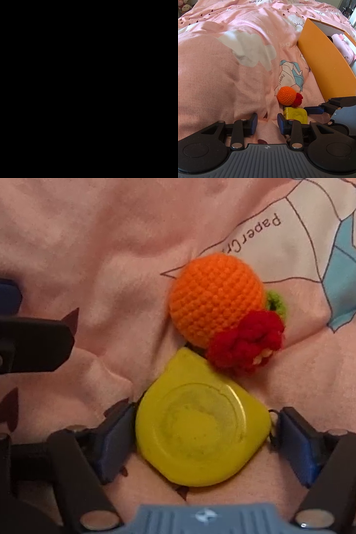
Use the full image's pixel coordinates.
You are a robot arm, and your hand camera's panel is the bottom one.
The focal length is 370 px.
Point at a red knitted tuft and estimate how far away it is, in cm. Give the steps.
Pixel: (246, 342)
Endpoints: (214, 366), (282, 321)
Apparent size = √((282 − 214)² + (366 − 321)²) = 82 px
Actual size ≈ 2.8 cm
Depth = focal length × actual size / apparent size = 370 × 2.8 / 82 = 12.6 cm
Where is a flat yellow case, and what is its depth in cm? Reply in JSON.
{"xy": [200, 432], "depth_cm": 11.6}
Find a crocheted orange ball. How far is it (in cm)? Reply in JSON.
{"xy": [214, 301], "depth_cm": 12.4}
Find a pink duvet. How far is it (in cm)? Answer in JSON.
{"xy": [18, 203], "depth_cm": 11.7}
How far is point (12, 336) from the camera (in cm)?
9.1
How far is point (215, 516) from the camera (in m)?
0.06
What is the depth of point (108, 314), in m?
0.14
